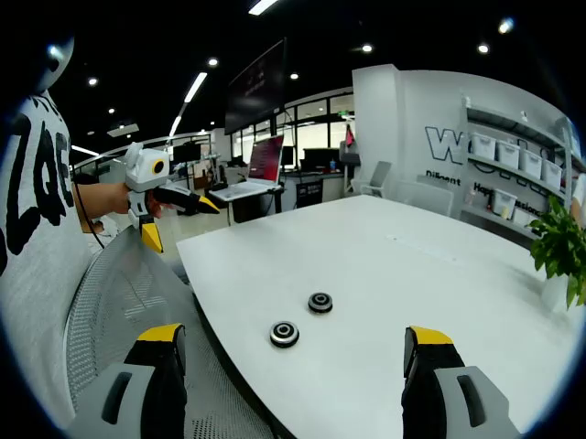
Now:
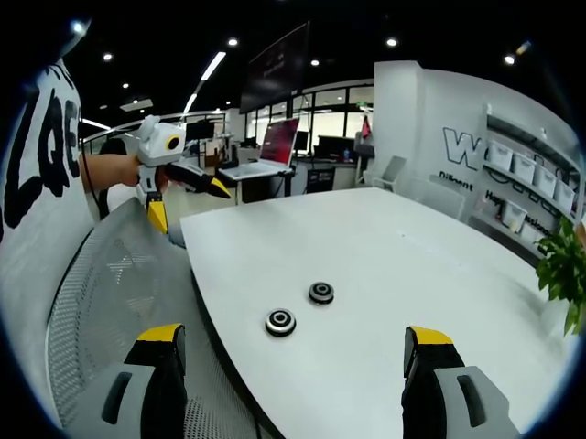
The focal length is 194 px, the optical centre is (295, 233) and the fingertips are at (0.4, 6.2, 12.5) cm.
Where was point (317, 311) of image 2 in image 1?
[317, 320]
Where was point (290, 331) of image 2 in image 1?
[294, 341]
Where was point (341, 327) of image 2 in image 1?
[341, 334]
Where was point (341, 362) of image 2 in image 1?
[345, 367]
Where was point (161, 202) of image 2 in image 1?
[153, 224]
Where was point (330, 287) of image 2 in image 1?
[329, 296]
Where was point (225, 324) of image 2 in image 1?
[231, 340]
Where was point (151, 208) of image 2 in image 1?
[144, 230]
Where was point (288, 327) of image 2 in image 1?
[292, 338]
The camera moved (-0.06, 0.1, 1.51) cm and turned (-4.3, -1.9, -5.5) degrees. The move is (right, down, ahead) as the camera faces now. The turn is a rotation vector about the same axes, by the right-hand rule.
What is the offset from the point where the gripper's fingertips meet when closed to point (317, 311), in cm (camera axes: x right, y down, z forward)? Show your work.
Same point in image 1: (317, 320)
Lens distortion: small
With the camera's turn undone = (317, 320) rotated by (4.3, 1.9, 5.5) degrees = (315, 305)
Disparity in y = 305 - 311 = -6 px, too small to triangulate
Depth ≈ 29.6 cm
Right of the camera ≈ 3.6 cm
Down from the camera ≈ 12.6 cm
From the fingertips = (right, down, depth) - fingertips = (3.6, 12.6, 29.6) - (0.4, 6.2, 12.5) = (3.2, 6.4, 17.1) cm
Would the fingertips close on that exact spot? no
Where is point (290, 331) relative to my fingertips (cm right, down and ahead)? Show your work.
Same point in image 1: (294, 341)
Lens distortion: too large to triangulate
Depth ≈ 24.8 cm
Right of the camera ≈ -0.6 cm
Down from the camera ≈ 13.8 cm
From the fingertips = (right, down, depth) - fingertips = (-0.6, 13.8, 24.8) - (0.4, 6.2, 12.5) = (-1.0, 7.6, 12.3) cm
Would the fingertips close on that exact spot? no
